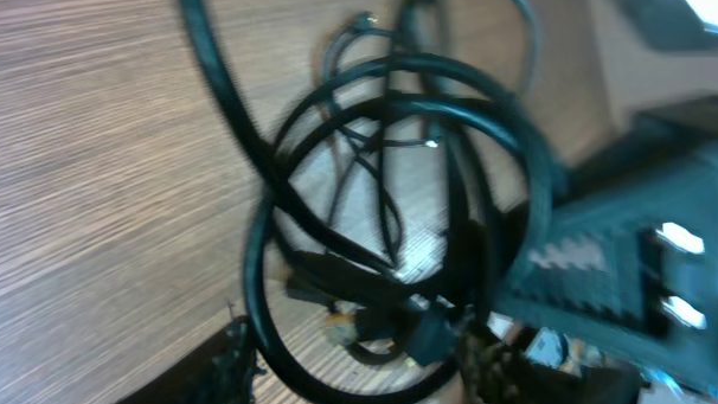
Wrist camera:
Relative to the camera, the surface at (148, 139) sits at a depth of 25.6 cm.
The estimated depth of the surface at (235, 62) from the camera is 29.2 cm.
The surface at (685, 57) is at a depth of 62.9 cm.
